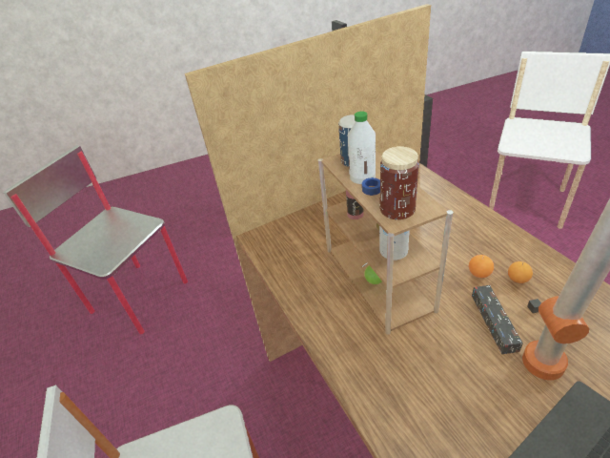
I need to know which is nearer the camera, the jar at column 398, row 182 or the box at column 497, row 320. Reply in plain English.
Answer:
The jar is in front.
I need to know which is nearer the camera, the point at column 288, row 226 or the point at column 509, row 314. Reply in plain English.
Answer:
The point at column 509, row 314 is in front.
I need to know which is nearer the camera, the point at column 393, row 200 or the point at column 414, row 295. Reply in plain English.
Answer:
The point at column 393, row 200 is in front.
I need to know which is nearer the camera, the bottle at column 361, row 149 or the point at column 142, row 340. Reply in plain English.
Answer:
The bottle at column 361, row 149 is in front.
